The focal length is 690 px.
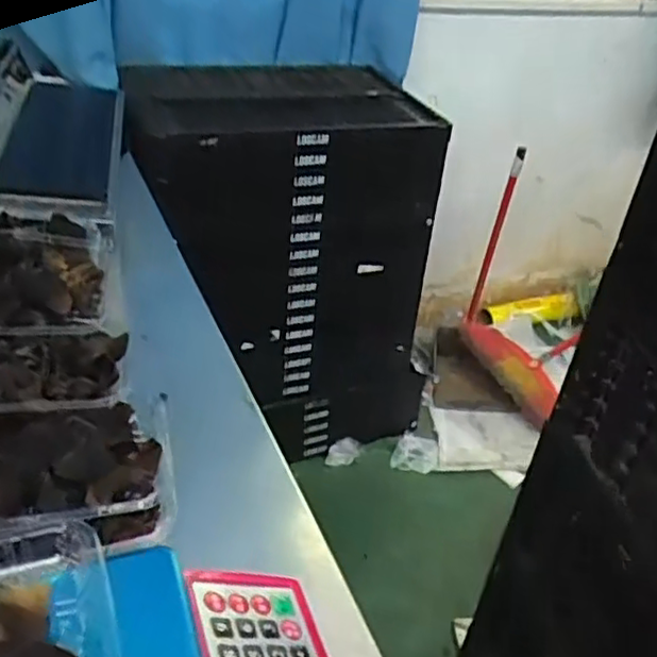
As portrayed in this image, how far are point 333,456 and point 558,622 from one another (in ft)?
3.028

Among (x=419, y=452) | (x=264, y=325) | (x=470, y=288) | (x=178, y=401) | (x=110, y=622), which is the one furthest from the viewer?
(x=470, y=288)

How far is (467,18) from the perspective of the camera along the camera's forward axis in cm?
172.5

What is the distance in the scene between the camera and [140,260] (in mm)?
806

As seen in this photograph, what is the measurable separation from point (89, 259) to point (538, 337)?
1.773 m

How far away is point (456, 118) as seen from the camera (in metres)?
2.332

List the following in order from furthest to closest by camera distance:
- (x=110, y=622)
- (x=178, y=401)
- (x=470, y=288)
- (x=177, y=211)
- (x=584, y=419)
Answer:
(x=470, y=288) → (x=177, y=211) → (x=584, y=419) → (x=178, y=401) → (x=110, y=622)

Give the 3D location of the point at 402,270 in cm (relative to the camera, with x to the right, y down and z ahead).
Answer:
(16.2, -12.7, 151.9)

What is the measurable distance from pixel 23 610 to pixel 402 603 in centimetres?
111.6

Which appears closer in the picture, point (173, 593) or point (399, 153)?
point (173, 593)

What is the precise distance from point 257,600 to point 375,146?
104.2 cm

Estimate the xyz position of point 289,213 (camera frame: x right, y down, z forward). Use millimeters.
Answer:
(-77, -228, 1373)

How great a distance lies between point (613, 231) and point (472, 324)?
25.94 inches

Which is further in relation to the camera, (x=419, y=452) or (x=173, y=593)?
(x=419, y=452)

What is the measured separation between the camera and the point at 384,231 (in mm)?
1442

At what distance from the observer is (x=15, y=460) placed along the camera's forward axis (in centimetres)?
48.8

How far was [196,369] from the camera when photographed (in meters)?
0.752

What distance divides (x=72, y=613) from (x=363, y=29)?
167.7 centimetres

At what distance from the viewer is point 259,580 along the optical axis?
46.3cm

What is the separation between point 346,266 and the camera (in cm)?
146.2

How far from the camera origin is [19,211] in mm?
804

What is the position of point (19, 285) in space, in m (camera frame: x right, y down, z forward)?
(-0.242, -0.034, 0.543)

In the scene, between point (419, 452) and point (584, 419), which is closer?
point (584, 419)
